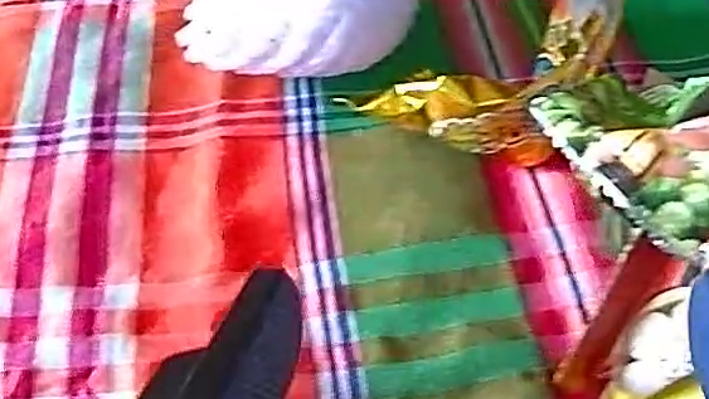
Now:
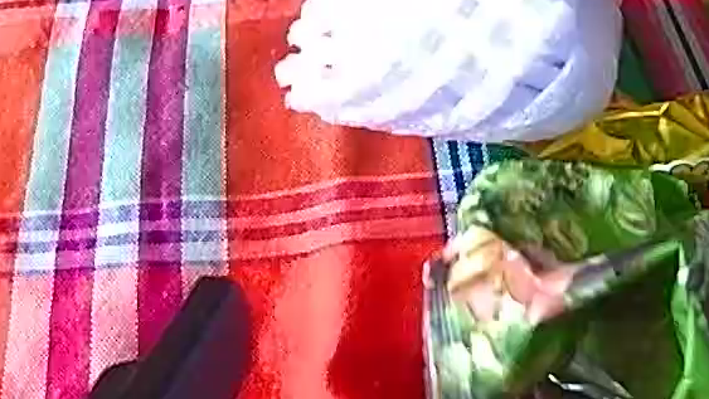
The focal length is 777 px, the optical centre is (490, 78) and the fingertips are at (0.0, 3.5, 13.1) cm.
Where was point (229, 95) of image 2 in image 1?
[154, 54]
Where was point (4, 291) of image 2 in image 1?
out of view
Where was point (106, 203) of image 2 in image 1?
[69, 118]
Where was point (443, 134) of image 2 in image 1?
[282, 72]
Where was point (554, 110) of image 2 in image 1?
[338, 51]
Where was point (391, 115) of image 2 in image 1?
[245, 60]
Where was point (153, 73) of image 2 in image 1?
[105, 42]
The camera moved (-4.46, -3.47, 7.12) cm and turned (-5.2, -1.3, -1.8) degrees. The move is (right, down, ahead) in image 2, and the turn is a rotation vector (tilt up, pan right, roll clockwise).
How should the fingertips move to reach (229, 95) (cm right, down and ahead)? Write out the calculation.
Same point in image 1: (154, 54)
Lens distortion: large, but it mostly cancels out here
Corrected for the turn = (154, 54) rotated by (5.2, 1.3, 1.8) degrees = (174, -27)
Parallax in y = -27 - 95 = -122 px
Pixels from centre = -27 - 78 = -105 px
Depth = (focal length · move down - pixels from centre · move ahead) / parallax = (777 · (-3.47) - (-105) · 7.12) / (-122) = (-2696.19 - (-747.6)) / (-122) = -1948.59 / (-122) = 16.0 cm
Right of the camera ≈ -5.6 cm
Down from the camera ≈ 0.3 cm
Offset = (right, down, depth) - fingertips = (-5.6, 0.3, 16.0) - (0.0, 3.5, 13.1) = (-5.6, -3.2, 2.9) cm
Is that point where the fingertips would close? no
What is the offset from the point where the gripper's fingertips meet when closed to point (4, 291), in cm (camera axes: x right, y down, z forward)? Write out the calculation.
Same point in image 1: out of view, so can't triangulate
Depth ≈ 11.9 cm
Right of the camera ≈ -9.0 cm
Down from the camera ≈ 3.9 cm
Offset = (right, down, depth) - fingertips = (-9.0, 3.9, 11.9) - (0.0, 3.5, 13.1) = (-9.0, 0.4, -1.2) cm
Is that point where the fingertips would close? no
